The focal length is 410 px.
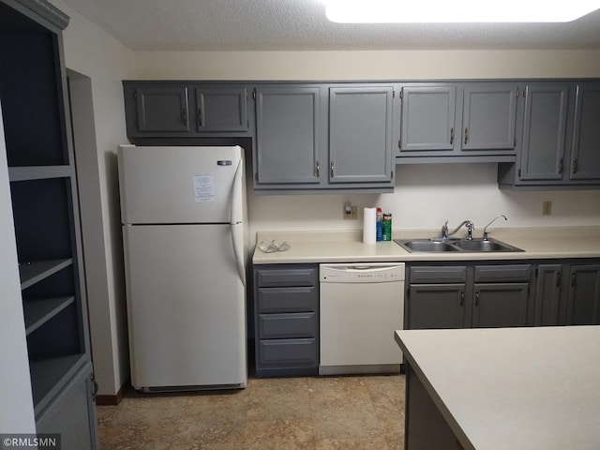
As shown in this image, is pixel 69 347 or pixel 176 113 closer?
pixel 69 347

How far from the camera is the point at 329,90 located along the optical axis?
2.90 meters

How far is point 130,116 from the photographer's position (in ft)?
9.41

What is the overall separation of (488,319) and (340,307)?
3.54ft

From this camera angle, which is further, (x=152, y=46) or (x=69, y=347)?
(x=152, y=46)

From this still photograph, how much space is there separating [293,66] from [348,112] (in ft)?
2.02

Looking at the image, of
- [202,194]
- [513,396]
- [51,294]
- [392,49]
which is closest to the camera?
[513,396]

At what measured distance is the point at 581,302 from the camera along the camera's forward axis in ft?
9.68

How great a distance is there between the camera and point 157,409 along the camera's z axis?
2641 mm

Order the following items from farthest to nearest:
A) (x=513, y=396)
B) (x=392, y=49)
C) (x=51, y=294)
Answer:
(x=392, y=49), (x=51, y=294), (x=513, y=396)

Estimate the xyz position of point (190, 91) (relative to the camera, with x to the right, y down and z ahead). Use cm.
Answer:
(-77, -94, 286)

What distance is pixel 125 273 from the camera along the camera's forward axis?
106 inches

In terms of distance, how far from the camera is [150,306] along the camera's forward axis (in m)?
2.66

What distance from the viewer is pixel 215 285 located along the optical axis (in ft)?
8.72

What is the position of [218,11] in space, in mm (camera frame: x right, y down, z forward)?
(-462, -1215, 2318)

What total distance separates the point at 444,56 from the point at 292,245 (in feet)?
6.25

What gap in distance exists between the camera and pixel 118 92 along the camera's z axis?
9.09ft

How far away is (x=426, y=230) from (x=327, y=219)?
2.71ft

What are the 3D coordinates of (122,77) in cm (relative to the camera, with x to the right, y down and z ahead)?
(-125, -104, 286)

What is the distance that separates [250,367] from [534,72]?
10.6 feet

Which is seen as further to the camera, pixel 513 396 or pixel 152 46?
pixel 152 46

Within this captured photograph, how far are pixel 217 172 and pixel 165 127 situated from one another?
66cm

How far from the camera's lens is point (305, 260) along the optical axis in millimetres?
2824
